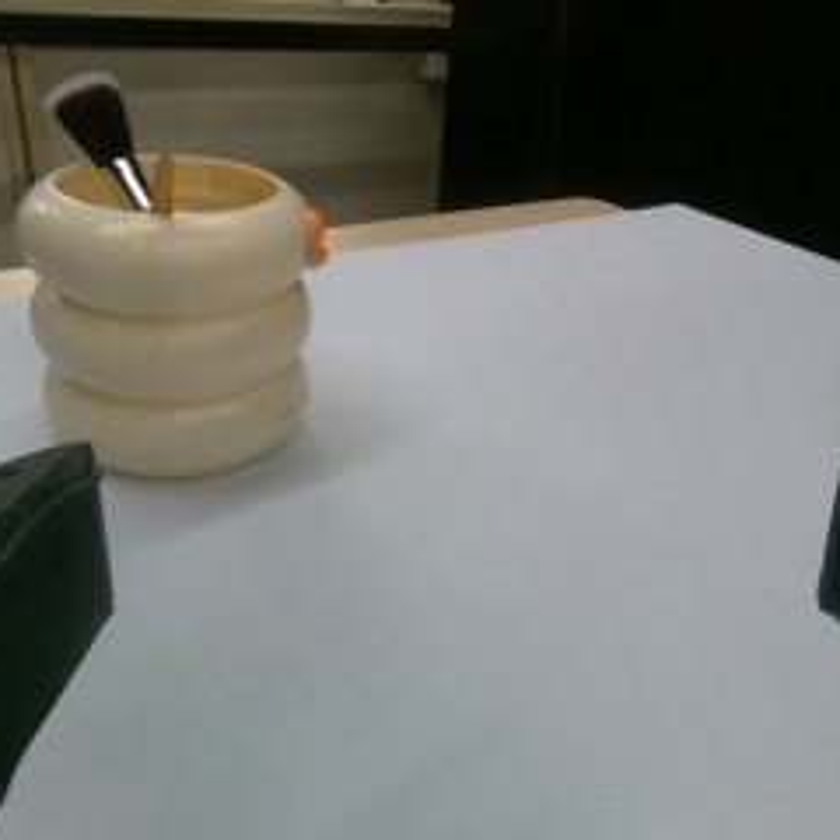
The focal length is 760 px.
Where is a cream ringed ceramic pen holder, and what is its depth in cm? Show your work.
Position in the image: (169, 313)
Edge pixels: (32, 320), (308, 310)
Size in pixels = sqrt((308 - 32)^2 + (320 - 310)^2) = 276 px
Physical size ≈ 9.6 cm
Depth = focal length * physical size / size in pixels = 760 * 9.6 / 276 = 26.4 cm
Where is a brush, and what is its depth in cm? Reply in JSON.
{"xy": [82, 99], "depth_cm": 26.8}
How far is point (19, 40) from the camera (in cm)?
95.1
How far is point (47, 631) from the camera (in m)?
0.076
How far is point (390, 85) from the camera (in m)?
1.820
